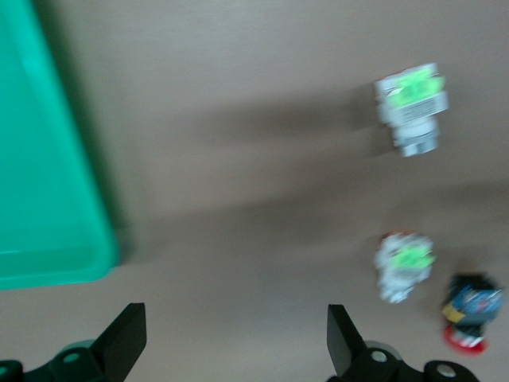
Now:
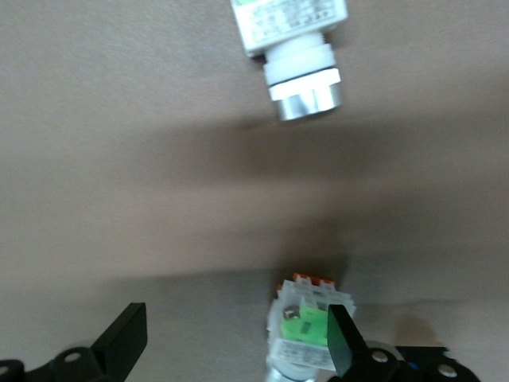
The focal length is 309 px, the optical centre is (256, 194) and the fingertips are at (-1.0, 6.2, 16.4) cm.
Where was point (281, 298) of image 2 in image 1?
[386, 247]
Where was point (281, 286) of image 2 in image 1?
[387, 241]
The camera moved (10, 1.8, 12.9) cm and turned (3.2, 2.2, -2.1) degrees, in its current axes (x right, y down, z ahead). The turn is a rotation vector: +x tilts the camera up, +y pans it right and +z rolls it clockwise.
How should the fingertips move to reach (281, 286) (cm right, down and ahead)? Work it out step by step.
Match in image 1: (387, 241)
Lens distortion: small
Without the rotation = (387, 241) rotated by (-3.2, -2.2, 2.1) degrees = (372, 263)
Disparity in x = 372 - 281 = 91 px
Pixels from centre = 372 - 256 = 116 px
Depth = (focal length * move right - pixels from centre * move ahead) / disparity = (309 * 10 - 116 * 12.9) / 91 = (3090 - 1496.4) / 91 = 1593.6 / 91 = 17.5 cm
Right of the camera = (x - centre x) * depth / focal length = (281 - 256) * 17.5 / 309 = 1.4 cm
Down from the camera = (y - centre y) * depth / focal length = (286 - 194) * 17.5 / 309 = 5.2 cm
From the fingertips = (right, down, depth) - fingertips = (1.4, 5.2, 17.5) - (-1.0, 6.2, 16.4) = (2.4, -1.0, 1.1) cm
Would the fingertips close on that exact spot? maybe
